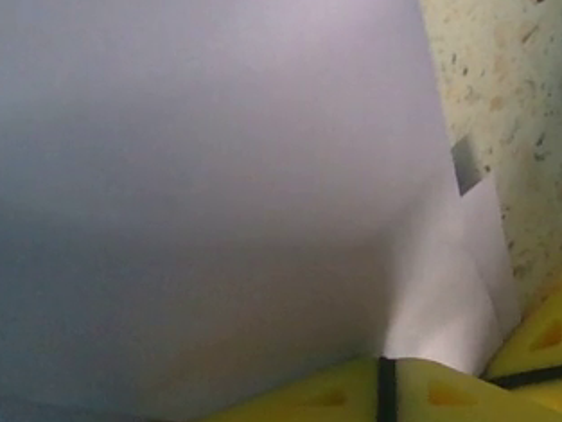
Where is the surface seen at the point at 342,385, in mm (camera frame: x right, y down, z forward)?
(7, 20, 83)

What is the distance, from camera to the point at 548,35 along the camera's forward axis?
9.1cm

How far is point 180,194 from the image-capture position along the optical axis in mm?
68

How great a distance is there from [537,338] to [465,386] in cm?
3.4

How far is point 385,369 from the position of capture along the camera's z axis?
0.085m

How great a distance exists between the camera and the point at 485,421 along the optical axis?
7.2cm

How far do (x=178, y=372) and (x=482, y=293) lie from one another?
4.9cm

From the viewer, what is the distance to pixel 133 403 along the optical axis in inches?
2.94

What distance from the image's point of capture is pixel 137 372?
0.240ft

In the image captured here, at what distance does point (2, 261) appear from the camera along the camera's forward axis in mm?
62

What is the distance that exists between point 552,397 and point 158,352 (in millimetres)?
58

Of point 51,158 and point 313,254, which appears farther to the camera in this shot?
point 313,254

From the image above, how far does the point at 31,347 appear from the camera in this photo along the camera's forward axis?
66mm

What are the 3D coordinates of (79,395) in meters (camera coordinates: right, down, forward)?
(-0.019, 0.017, 0.071)

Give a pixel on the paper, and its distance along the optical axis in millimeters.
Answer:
[108, 103], 60 millimeters

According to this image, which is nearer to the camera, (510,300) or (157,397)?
(157,397)

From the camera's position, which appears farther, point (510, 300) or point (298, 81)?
point (510, 300)
